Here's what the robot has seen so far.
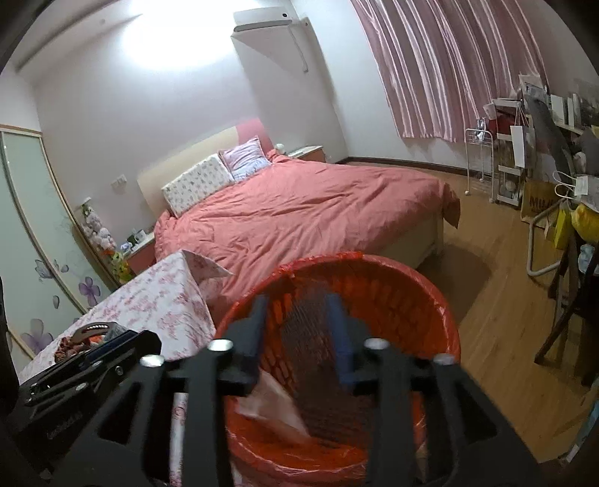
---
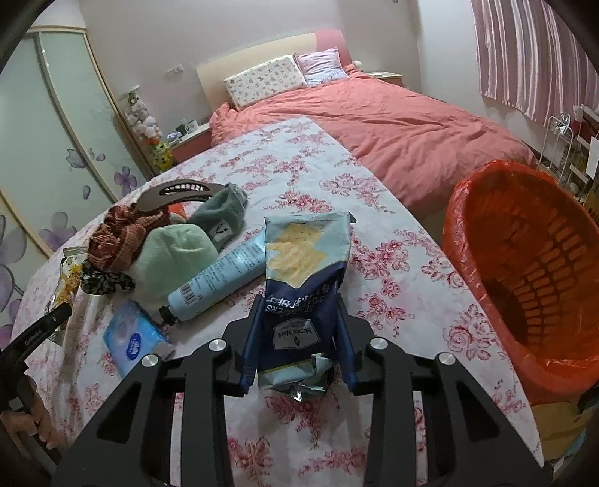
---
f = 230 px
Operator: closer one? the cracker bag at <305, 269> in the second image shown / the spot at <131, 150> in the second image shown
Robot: cracker bag at <305, 269> in the second image shown
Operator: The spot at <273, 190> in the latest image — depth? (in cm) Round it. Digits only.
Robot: 25
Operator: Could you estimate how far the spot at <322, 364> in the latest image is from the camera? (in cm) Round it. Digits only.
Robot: 10
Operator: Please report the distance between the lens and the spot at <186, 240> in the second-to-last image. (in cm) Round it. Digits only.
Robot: 136
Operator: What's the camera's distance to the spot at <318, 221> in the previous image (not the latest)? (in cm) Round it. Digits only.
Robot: 96
